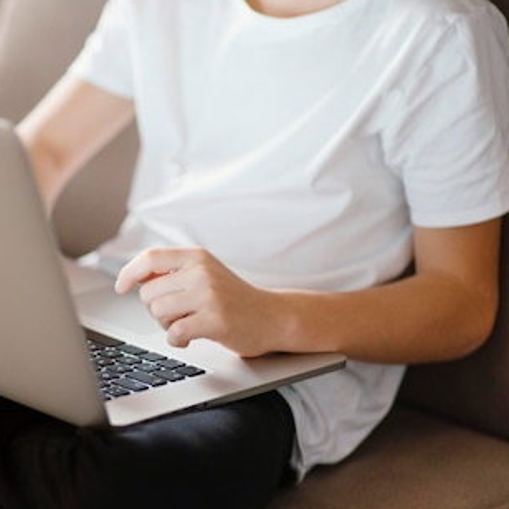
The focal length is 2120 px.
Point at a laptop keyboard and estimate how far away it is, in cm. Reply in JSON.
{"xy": [133, 367], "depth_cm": 152.4}
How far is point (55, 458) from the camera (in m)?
1.418
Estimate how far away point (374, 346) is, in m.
1.581
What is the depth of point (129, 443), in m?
1.402
